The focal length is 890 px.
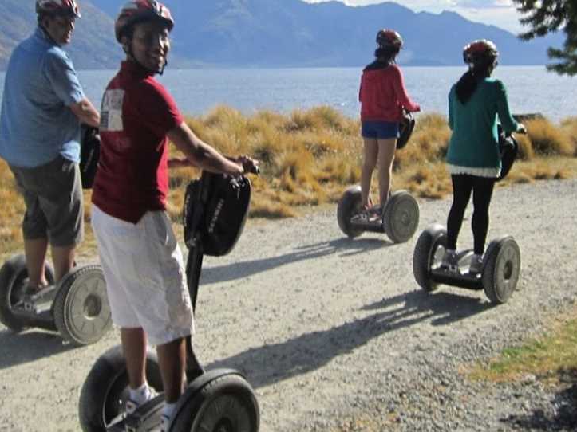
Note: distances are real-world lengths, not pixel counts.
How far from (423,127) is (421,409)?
16.9 meters

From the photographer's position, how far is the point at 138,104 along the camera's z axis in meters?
3.71

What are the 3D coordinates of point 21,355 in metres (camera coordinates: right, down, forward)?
(-1.84, 0.96, 6.08)

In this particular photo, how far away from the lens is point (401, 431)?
485 centimetres

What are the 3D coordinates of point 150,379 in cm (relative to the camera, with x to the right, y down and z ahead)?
(-71, 84, 454)

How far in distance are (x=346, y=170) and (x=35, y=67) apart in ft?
30.5

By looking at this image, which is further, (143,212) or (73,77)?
(73,77)

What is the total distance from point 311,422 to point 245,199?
154 cm

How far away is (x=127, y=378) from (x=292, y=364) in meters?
1.70

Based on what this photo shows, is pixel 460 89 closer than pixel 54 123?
No

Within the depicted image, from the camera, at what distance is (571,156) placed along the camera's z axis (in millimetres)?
17794

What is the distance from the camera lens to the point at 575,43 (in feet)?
18.2

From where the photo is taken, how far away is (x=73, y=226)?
237 inches

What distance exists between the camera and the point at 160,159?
391cm

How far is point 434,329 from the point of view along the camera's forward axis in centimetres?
664

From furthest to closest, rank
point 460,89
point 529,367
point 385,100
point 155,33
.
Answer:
point 385,100, point 460,89, point 529,367, point 155,33

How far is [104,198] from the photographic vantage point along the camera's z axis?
392cm

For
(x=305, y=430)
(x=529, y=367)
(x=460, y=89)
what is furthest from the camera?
(x=460, y=89)

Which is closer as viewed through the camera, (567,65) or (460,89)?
(567,65)

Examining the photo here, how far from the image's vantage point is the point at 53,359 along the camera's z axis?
19.7 ft

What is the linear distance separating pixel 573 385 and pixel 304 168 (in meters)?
9.29

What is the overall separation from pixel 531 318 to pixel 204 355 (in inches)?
102

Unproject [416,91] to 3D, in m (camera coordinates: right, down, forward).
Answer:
(10.11, -9.82, 69.73)
